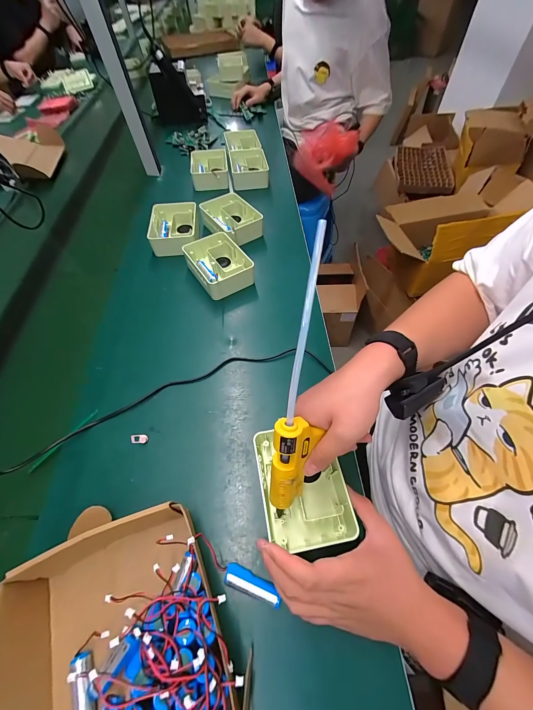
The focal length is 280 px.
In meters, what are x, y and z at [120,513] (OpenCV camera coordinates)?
(-0.197, 0.213, 0.375)

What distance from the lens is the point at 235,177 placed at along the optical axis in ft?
2.58

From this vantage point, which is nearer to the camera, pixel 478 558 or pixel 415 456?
pixel 478 558

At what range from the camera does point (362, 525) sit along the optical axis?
1.074 feet

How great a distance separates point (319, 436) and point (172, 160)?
1010 millimetres

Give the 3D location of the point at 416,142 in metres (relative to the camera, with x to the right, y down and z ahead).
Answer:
(1.159, -1.640, 2.168)

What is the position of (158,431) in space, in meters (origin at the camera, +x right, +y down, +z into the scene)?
(-0.166, 0.117, 0.431)

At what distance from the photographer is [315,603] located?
0.916 feet

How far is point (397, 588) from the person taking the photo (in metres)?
0.28

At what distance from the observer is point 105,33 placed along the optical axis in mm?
610

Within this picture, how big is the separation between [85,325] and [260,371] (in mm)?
352

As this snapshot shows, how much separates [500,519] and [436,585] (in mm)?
134

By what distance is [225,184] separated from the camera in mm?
798

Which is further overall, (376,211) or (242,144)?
(376,211)

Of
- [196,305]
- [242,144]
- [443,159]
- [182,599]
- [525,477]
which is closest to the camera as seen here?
[525,477]

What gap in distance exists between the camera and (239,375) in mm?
487

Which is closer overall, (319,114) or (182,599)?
(182,599)

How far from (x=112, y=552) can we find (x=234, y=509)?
6.07 inches

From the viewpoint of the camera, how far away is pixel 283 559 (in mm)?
278

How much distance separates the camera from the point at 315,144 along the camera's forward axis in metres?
1.01

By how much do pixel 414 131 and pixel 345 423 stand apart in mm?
2786

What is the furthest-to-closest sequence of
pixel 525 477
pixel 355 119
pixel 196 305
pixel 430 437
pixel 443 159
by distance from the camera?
pixel 443 159, pixel 355 119, pixel 196 305, pixel 430 437, pixel 525 477

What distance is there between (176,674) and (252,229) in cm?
71.7
